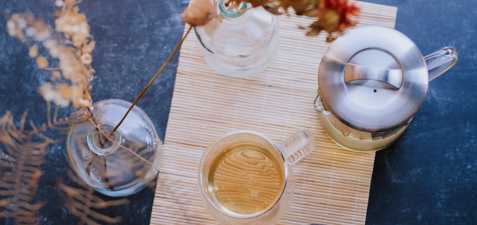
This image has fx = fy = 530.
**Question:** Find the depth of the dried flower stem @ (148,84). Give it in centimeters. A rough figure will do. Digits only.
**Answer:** 50

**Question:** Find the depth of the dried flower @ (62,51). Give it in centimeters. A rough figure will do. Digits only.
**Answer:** 54

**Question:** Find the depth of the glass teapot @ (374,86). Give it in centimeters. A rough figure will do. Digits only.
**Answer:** 50

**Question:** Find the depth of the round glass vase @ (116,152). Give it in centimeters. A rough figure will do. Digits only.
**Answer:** 57

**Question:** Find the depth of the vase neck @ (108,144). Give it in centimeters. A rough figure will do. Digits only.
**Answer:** 56

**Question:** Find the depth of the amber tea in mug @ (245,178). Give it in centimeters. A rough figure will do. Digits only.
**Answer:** 60

